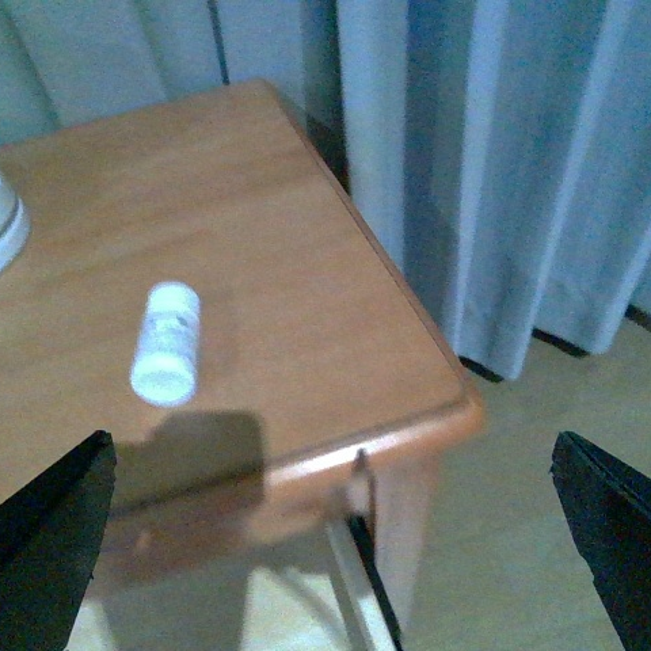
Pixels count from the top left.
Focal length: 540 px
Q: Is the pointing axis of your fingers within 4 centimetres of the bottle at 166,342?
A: Nope.
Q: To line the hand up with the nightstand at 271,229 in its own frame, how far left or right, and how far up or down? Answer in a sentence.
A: The gripper should go 1.9 centimetres to the left and 5.1 centimetres down.
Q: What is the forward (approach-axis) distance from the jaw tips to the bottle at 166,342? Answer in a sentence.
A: In the pointing direction, the distance still to close between the jaws and the bottle at 166,342 is 14.4 centimetres.
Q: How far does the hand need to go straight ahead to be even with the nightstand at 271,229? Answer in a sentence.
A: Projected onto the approach axis, the distance from the fingertips to the nightstand at 271,229 comes to 26.9 centimetres.
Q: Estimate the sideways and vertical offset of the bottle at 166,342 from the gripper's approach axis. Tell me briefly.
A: Go 6.6 centimetres to the left and 6.3 centimetres down.
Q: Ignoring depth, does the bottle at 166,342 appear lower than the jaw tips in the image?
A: Nope.
